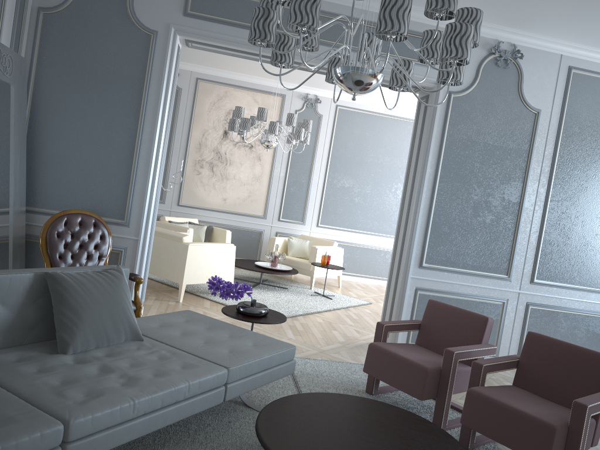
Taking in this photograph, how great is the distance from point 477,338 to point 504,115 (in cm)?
202

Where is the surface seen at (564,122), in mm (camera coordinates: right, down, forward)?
(2209, -778, 4338)

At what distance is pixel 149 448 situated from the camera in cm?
220

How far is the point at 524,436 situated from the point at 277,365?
1.19 metres

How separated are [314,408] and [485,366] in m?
0.96

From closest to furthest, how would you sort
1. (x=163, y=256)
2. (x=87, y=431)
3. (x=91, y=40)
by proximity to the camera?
(x=87, y=431) → (x=91, y=40) → (x=163, y=256)

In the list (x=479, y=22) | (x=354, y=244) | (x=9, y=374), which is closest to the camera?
(x=9, y=374)

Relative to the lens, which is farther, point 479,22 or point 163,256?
point 163,256

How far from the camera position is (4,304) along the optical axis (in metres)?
2.10

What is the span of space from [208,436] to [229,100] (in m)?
5.76

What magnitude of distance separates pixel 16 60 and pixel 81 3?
657mm

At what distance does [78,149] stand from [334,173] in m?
4.55

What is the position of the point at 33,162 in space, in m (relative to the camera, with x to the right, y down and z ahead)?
(-1.90, -0.38, 3.70)

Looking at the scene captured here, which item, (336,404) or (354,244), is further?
(354,244)

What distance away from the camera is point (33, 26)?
364 cm

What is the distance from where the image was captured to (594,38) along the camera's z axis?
406cm

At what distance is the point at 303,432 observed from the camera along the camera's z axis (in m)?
2.07

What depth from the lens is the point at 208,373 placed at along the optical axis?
219 cm

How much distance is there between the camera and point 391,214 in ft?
26.1

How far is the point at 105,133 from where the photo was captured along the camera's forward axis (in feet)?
12.3

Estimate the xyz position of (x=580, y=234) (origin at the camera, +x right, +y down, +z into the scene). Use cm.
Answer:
(240, 15, 443)

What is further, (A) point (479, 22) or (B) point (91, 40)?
(B) point (91, 40)

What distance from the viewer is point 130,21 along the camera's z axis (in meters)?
3.74
